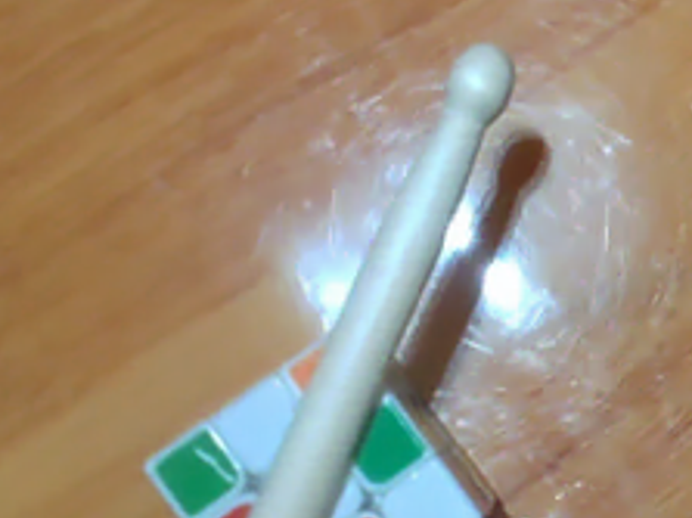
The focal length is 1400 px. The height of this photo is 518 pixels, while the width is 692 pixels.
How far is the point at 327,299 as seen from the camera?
1.238ft

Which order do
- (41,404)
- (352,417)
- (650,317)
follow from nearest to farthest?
1. (352,417)
2. (650,317)
3. (41,404)

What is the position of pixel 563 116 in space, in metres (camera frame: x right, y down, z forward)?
(0.057, -0.038, 0.372)

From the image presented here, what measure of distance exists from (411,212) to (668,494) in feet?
0.37

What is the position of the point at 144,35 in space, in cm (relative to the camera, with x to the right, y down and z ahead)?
(-5.2, -5.8, 39.3)

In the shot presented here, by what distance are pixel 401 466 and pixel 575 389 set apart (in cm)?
7.1

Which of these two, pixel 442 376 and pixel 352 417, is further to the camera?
pixel 442 376

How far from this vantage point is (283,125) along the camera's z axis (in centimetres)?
38.4

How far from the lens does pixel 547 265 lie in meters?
0.37

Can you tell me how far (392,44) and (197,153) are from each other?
0.193 ft

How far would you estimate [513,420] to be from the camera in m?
0.37

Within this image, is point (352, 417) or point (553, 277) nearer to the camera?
point (352, 417)

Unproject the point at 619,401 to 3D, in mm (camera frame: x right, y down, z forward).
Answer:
(71, 37, 362)

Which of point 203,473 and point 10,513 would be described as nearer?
point 203,473

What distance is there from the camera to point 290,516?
306 mm

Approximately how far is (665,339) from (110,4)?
0.17 m

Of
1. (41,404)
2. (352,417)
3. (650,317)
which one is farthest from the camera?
(41,404)

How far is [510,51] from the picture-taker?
376 mm

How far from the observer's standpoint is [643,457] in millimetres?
359

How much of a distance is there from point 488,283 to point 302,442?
0.281 feet

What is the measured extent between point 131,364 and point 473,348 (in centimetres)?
9.0

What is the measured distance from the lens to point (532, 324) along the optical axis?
36.8 centimetres

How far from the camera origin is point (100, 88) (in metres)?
0.39
